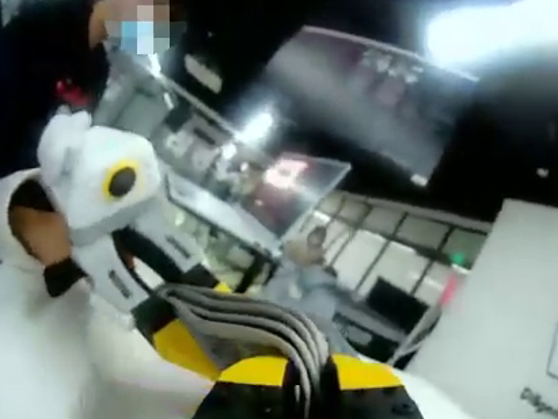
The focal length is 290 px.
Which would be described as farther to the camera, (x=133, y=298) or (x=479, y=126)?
(x=479, y=126)

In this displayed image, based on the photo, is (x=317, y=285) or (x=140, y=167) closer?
(x=140, y=167)

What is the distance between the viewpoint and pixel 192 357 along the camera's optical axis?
0.479 ft

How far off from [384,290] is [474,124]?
2688 millimetres

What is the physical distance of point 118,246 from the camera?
18.7cm

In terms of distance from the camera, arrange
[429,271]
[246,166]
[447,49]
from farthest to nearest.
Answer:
[246,166], [429,271], [447,49]

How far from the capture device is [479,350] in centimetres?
191.7

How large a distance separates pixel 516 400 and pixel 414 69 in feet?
8.626

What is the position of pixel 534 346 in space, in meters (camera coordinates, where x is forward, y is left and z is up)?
(1.513, -2.167, -1.162)

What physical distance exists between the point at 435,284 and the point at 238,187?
3.963 meters

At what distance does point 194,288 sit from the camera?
0.173 m

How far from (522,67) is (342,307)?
2.503 metres

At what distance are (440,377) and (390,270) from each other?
2.335m

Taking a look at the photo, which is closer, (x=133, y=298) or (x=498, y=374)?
(x=133, y=298)

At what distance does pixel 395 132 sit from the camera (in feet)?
1.985

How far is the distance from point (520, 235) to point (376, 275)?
101.95 inches

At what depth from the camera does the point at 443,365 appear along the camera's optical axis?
2101 millimetres

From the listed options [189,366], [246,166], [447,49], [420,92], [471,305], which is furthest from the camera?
[246,166]

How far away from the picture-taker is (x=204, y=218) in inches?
20.27

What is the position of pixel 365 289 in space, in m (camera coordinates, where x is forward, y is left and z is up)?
(4.459, -1.422, -1.319)

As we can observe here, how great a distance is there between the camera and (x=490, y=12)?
1060mm

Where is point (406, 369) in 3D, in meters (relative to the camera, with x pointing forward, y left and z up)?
(2.353, -1.255, -1.606)

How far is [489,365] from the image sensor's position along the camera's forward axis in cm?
176.3
